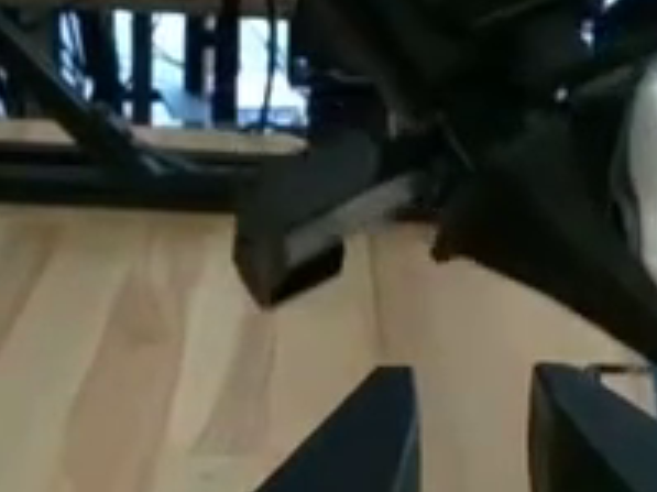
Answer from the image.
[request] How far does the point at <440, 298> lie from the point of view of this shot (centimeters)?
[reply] roughly 60.4 centimeters
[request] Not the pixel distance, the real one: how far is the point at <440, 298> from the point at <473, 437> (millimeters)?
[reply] roughly 139 millimeters
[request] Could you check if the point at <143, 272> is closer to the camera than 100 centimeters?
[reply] yes
